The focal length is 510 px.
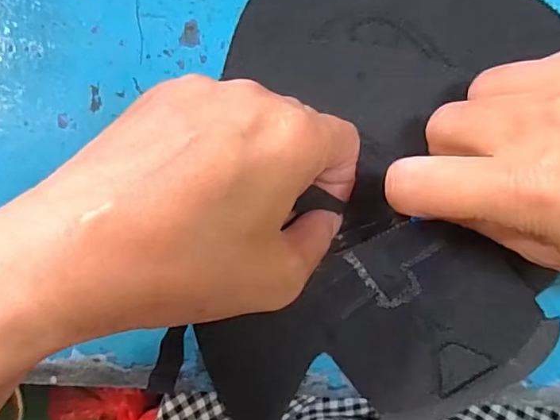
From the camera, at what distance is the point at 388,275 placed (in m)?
0.222

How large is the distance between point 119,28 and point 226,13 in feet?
0.164

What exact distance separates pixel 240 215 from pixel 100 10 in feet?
0.481

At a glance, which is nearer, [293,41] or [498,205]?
[498,205]

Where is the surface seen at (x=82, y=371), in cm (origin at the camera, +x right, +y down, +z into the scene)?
(-9.5, 7.8, 24.0)

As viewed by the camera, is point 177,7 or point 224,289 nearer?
point 224,289

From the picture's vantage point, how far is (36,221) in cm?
13.2

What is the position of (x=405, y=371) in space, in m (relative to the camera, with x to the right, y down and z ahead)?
(0.056, 0.072, 0.222)

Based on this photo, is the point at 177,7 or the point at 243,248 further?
the point at 177,7

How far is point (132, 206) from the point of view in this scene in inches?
5.27

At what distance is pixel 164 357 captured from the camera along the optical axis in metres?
0.223

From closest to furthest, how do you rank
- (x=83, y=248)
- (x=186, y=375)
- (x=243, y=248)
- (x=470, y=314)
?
(x=83, y=248)
(x=243, y=248)
(x=470, y=314)
(x=186, y=375)

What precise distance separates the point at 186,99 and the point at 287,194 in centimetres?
4.6

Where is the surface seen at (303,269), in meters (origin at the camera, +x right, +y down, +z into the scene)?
(0.008, 0.020, 0.168)

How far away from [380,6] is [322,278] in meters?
0.121

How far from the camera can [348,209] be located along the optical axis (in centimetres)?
22.2

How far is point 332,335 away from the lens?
227mm

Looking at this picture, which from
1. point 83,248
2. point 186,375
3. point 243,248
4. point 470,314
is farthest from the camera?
point 186,375

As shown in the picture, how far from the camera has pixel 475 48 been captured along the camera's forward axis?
0.217 m

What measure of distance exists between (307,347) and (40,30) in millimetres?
191

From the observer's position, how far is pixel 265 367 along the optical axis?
0.759ft

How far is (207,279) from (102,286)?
2.8 cm

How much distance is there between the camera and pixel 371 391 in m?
0.228
